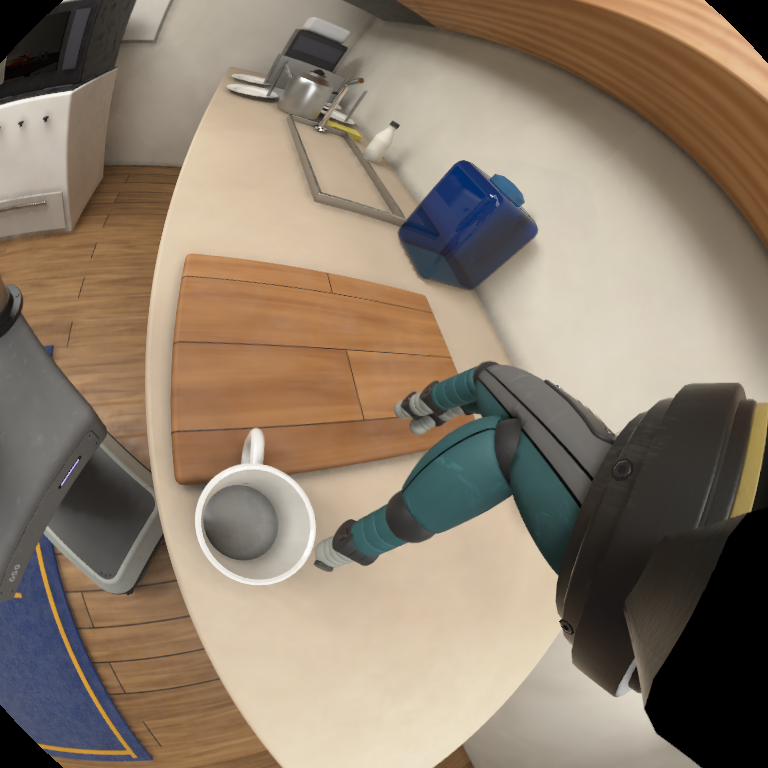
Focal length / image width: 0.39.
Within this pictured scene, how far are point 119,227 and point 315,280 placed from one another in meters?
1.764

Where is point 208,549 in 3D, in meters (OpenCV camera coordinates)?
(-0.112, 0.106, 0.150)

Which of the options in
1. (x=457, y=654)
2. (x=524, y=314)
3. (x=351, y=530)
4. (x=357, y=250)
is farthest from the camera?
(x=524, y=314)

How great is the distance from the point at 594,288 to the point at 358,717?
829 mm

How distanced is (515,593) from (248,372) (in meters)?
0.519

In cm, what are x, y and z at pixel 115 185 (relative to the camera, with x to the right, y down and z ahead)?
(-185.5, -137.1, 115.2)

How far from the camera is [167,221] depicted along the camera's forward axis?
0.336m

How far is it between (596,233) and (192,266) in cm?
76.5

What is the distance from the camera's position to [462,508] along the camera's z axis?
7.5 centimetres

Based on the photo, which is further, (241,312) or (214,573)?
(241,312)

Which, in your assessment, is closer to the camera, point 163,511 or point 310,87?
point 163,511

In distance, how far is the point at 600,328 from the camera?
0.525 m

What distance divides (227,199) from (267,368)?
36.9cm

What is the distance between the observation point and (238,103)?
0.664 metres

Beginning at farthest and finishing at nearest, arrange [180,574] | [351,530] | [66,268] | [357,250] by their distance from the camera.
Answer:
[66,268], [357,250], [180,574], [351,530]

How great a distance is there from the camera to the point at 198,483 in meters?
0.232

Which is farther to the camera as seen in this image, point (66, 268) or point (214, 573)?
point (66, 268)

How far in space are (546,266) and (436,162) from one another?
1.829 ft

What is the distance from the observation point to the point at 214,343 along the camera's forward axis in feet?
0.967

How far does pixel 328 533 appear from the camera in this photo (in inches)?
11.43

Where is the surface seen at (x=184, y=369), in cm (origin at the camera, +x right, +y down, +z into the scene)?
(-20.5, -1.5, 26.3)

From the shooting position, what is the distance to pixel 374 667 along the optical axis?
0.230 meters

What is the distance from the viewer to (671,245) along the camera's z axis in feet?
1.193
